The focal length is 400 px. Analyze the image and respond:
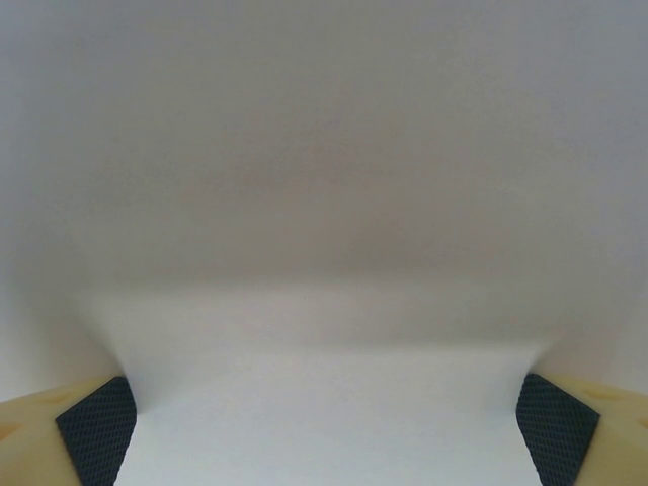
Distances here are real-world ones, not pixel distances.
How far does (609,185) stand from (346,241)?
0.153ft

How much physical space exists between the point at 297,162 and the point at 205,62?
0.021 meters

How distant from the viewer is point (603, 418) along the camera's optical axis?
2.62 inches

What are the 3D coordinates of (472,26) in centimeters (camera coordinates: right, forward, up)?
(2.3, 5.8, 3.2)

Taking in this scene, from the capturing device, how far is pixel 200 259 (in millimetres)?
75

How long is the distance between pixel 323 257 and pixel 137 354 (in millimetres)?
47

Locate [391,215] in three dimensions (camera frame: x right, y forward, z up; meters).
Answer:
(0.013, 0.071, 0.005)

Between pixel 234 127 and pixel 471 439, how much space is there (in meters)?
0.091

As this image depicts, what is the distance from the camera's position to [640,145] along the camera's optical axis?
0.065m

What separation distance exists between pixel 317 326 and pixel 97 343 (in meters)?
0.047

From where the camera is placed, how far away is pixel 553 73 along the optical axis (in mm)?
61

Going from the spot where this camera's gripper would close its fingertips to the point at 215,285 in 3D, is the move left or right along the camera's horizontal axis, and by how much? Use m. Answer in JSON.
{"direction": "left", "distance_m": 0.022}

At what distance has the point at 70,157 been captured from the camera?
0.220 feet

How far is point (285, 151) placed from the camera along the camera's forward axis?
66mm

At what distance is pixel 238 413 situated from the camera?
9.4 centimetres

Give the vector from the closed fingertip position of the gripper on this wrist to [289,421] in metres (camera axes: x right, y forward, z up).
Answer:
(-0.009, 0.002, -0.007)

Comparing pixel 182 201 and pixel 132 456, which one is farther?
pixel 132 456

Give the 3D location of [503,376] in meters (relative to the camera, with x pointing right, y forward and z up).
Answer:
(0.041, 0.088, -0.029)

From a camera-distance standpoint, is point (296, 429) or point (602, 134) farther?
point (296, 429)

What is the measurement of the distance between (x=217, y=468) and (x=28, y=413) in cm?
4.9

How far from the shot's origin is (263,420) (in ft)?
0.311

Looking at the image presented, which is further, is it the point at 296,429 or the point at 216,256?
the point at 296,429

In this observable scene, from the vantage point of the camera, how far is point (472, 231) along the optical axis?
0.072 metres

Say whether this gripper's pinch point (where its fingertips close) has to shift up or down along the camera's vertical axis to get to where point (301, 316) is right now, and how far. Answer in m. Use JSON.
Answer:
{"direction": "up", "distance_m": 0.020}

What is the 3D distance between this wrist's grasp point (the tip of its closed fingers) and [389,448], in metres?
0.023
